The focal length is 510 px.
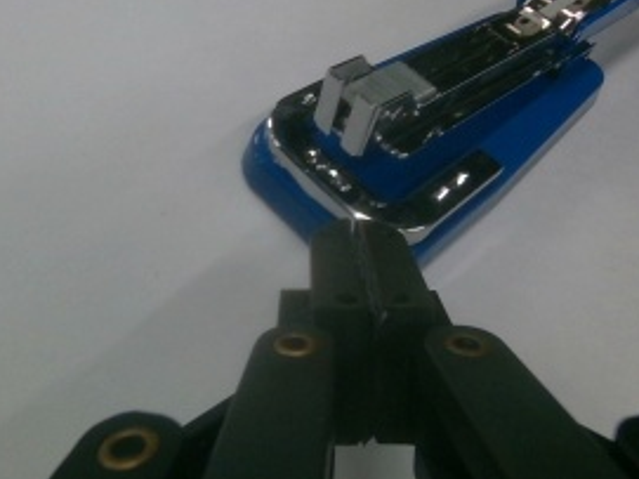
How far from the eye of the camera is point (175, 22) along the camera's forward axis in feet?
0.552

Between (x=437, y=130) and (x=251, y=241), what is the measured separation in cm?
5.3

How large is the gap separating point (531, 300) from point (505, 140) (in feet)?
0.160

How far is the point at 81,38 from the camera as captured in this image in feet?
0.506

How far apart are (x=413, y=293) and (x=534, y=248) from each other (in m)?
0.082

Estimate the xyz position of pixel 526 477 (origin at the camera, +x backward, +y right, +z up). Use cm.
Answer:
(-4.8, 1.9, -2.2)

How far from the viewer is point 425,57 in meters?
0.128

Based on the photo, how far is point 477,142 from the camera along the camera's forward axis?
0.479 ft

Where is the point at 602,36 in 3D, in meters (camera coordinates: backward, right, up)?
(-0.222, 0.122, 0.087)

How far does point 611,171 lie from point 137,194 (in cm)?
14.9

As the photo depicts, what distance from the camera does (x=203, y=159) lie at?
0.450ft

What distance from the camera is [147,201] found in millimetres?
125

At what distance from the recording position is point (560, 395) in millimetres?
119

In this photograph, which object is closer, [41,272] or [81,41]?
[41,272]

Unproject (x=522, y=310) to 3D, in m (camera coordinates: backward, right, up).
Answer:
(-0.130, 0.051, -0.018)

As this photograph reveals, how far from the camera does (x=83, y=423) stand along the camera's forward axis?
0.310ft

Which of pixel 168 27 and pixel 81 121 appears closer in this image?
pixel 81 121

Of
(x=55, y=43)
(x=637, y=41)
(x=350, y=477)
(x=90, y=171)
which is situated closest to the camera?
(x=350, y=477)

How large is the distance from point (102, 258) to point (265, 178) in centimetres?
4.4

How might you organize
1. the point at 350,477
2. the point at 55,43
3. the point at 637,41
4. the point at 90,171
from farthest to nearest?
1. the point at 637,41
2. the point at 55,43
3. the point at 90,171
4. the point at 350,477

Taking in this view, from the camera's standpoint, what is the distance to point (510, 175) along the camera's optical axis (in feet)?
0.478

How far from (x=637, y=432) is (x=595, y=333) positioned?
8.2cm
